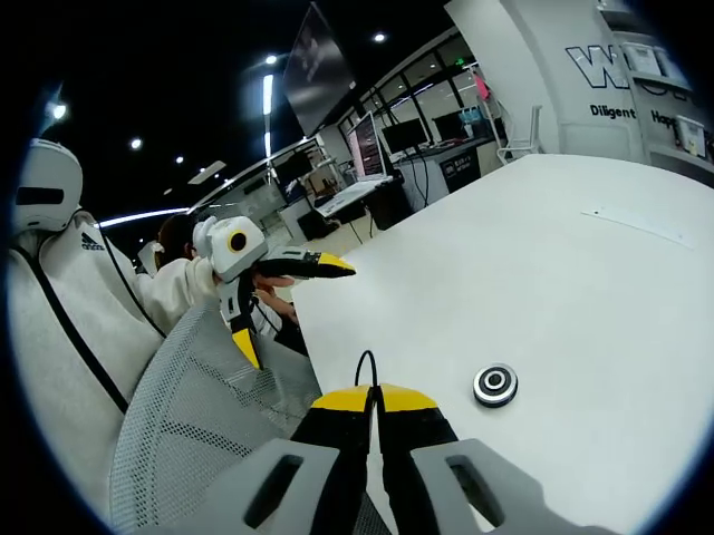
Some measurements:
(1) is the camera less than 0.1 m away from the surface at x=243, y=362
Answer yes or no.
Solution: No.
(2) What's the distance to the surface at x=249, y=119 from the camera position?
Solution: 3.1 m from the camera.
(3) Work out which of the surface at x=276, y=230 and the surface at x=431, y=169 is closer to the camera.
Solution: Closer: the surface at x=431, y=169
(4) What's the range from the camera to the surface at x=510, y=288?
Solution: Close to 0.3 m.
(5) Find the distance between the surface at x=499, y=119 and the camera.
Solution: It's about 1.8 m away.
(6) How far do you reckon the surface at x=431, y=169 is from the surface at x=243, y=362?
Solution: The distance is about 2.2 m.
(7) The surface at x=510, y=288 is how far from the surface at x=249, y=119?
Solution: Close to 4.6 m.
